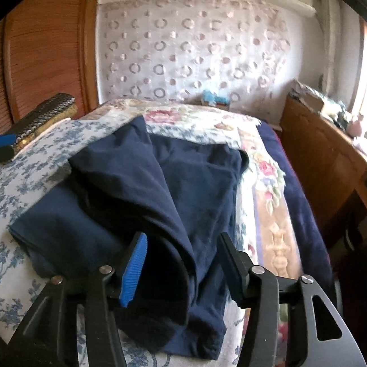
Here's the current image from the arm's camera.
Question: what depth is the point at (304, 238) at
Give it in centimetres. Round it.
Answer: about 49 cm

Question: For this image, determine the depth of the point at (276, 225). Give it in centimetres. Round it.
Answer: about 54 cm

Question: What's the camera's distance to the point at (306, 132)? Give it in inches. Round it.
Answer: about 50 in

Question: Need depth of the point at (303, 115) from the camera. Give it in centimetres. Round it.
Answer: about 133 cm

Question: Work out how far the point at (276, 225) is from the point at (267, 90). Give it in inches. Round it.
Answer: about 71 in

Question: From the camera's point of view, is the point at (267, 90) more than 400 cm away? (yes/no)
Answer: no

